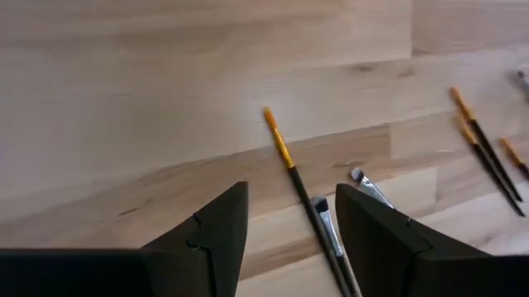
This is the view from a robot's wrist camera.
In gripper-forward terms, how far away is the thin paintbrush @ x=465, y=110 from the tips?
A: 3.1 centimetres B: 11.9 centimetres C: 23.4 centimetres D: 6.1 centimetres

B: 11.9 centimetres

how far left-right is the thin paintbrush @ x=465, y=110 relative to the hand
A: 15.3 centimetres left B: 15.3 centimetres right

B: 15.3 centimetres right

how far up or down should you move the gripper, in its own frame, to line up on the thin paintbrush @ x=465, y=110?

1.2 centimetres up

